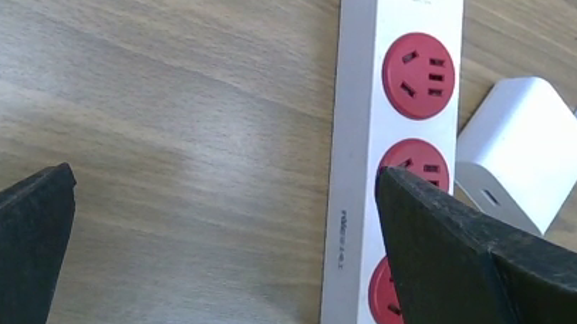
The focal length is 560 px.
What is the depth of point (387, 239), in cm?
14.4
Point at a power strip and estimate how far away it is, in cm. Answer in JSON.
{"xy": [402, 9], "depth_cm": 22.9}
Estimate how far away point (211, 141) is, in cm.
22.9
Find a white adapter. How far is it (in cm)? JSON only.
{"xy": [525, 148], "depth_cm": 25.3}
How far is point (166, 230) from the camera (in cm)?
22.1
